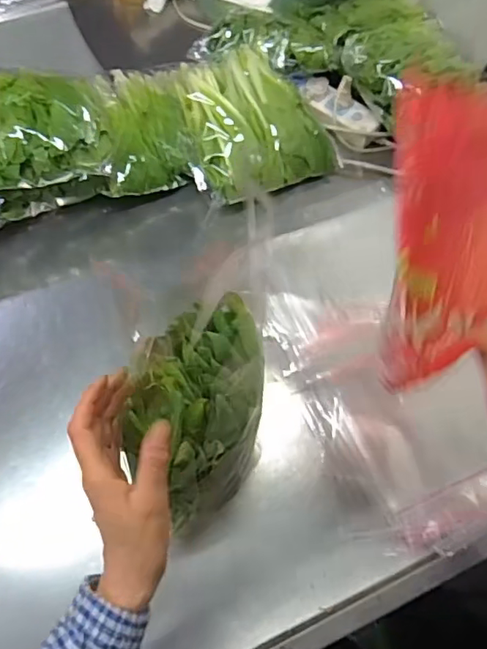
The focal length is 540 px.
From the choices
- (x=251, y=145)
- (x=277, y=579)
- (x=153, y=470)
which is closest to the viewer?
(x=153, y=470)

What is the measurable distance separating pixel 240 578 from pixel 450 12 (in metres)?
0.85

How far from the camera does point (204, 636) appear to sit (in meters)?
0.53

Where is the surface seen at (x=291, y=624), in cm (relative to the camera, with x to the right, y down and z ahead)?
(4.5, 28.5, 53.2)

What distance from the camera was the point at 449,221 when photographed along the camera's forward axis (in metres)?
0.50

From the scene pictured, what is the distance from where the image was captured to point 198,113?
27.44 inches

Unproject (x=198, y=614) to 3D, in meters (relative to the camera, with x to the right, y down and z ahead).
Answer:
(-0.045, 0.279, 0.533)

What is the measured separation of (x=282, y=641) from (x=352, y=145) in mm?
609

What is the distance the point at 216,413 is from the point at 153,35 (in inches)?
30.44

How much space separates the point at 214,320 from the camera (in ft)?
1.56

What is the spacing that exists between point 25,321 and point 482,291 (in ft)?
1.68

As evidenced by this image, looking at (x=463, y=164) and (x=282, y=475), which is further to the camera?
(x=282, y=475)

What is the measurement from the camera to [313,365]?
630mm

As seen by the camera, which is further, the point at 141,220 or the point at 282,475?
the point at 141,220

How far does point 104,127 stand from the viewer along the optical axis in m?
0.62

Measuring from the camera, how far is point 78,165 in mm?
613

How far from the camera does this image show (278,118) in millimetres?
696

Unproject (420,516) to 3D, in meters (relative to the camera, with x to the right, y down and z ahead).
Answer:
(0.179, 0.194, 0.570)

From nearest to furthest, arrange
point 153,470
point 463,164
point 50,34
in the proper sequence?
point 153,470
point 463,164
point 50,34

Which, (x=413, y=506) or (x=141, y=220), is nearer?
(x=413, y=506)

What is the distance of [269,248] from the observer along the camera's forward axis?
0.70 metres

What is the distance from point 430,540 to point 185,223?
49.1 centimetres

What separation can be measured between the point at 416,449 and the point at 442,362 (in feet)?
0.56
